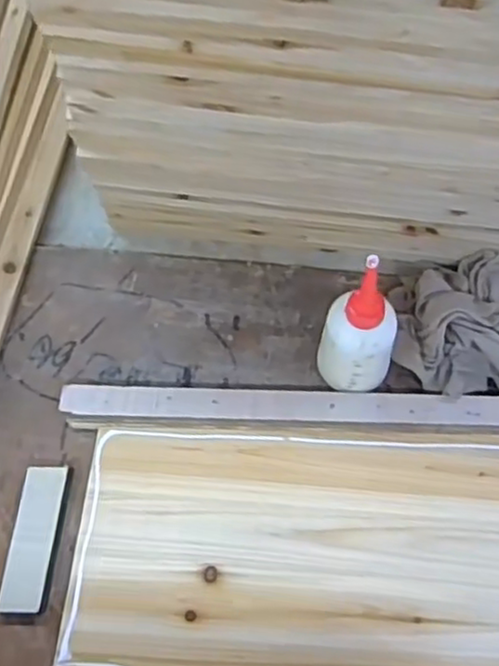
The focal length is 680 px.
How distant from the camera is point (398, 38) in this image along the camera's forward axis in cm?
44.3

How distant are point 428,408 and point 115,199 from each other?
0.331 meters

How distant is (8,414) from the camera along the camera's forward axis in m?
0.603

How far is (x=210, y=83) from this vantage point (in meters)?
0.505

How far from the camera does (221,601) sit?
520mm

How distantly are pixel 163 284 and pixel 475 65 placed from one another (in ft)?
1.074

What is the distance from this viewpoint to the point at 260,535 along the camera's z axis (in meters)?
0.539

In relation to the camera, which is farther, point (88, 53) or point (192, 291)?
point (192, 291)

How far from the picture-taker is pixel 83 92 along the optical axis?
0.530 metres

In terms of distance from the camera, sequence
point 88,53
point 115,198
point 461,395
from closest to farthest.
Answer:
point 88,53 → point 461,395 → point 115,198

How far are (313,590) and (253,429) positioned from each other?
141 millimetres

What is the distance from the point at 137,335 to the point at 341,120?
257 mm

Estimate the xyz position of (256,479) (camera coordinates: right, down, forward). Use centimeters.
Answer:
(0.7, 12.2, 55.9)

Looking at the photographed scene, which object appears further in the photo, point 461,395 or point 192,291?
point 192,291

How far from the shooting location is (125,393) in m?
0.588

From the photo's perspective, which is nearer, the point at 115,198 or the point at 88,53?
the point at 88,53

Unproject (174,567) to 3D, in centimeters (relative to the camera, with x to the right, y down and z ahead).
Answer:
(-5.7, 18.4, 53.1)

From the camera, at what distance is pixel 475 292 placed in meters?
0.610

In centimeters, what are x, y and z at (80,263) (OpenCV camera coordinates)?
(-15.3, -6.1, 66.6)

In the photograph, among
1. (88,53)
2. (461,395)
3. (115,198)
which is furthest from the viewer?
(115,198)

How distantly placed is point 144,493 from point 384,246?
30.5 cm

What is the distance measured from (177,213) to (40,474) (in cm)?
25.4

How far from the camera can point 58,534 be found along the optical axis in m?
0.553
